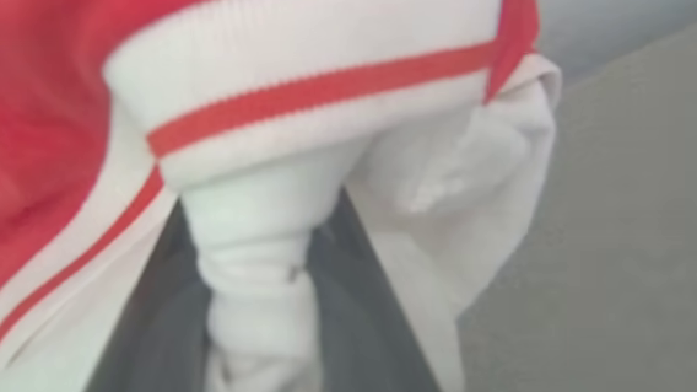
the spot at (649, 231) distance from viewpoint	16.5 inches
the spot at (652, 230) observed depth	16.5 inches
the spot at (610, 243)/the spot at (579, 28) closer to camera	the spot at (610, 243)
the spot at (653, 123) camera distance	18.3 inches
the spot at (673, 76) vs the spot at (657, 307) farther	the spot at (673, 76)
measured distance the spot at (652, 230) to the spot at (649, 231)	0.1 inches
